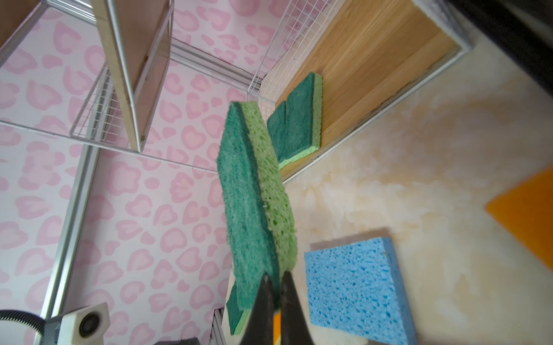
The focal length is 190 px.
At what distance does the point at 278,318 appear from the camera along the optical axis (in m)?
0.276

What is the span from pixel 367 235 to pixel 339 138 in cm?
11.4

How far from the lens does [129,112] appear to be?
0.207 m

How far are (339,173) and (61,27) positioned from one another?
0.734 m

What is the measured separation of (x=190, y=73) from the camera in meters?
0.610

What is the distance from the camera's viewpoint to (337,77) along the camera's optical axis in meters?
0.263

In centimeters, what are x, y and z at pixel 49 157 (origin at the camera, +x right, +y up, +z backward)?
(-54.9, 3.6, -47.0)

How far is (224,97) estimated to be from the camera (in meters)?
0.658

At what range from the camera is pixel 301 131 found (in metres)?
0.279

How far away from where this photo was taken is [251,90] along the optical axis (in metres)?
0.689

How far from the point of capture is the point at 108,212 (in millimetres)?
519

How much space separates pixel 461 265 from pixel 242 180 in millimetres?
160

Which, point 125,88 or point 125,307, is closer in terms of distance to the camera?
point 125,88

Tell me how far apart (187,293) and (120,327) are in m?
0.173

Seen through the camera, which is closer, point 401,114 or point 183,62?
point 401,114

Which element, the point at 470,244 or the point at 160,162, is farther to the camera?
the point at 160,162

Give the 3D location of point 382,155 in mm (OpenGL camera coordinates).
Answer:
(112, 18, -202)

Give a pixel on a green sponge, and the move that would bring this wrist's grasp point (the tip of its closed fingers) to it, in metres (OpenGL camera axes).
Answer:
(254, 202), offset (-0.009, 0.037, -0.004)
